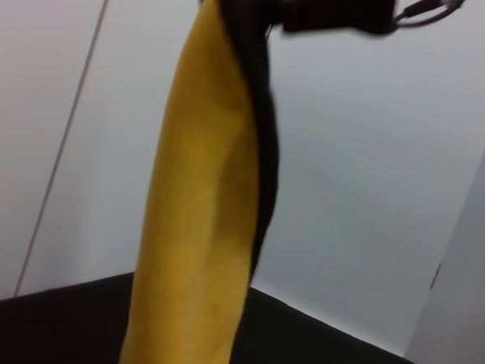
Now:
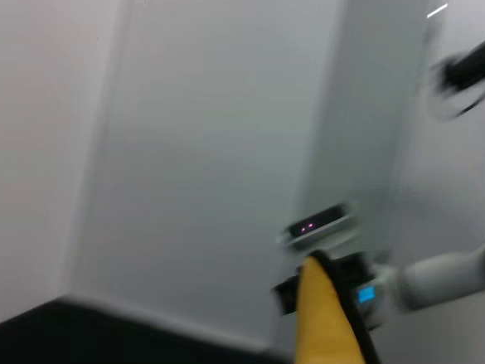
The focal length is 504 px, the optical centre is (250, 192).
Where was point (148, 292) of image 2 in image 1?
[275, 265]
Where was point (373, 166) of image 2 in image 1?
out of view
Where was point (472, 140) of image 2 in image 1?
out of view
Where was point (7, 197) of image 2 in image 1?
[139, 135]
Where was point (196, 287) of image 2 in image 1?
[328, 267]
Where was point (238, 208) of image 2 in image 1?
[386, 183]
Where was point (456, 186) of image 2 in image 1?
out of view
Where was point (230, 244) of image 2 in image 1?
[373, 223]
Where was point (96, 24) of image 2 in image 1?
out of view
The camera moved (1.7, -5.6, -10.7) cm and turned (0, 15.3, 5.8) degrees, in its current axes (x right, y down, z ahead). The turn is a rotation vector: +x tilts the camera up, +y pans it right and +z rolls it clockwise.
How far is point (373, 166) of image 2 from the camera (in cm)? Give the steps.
Match in image 1: out of view, so can't triangulate
Depth ≈ 97.0 cm
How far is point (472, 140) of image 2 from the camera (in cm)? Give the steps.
Match in image 1: out of view, so can't triangulate
Depth ≈ 96.6 cm
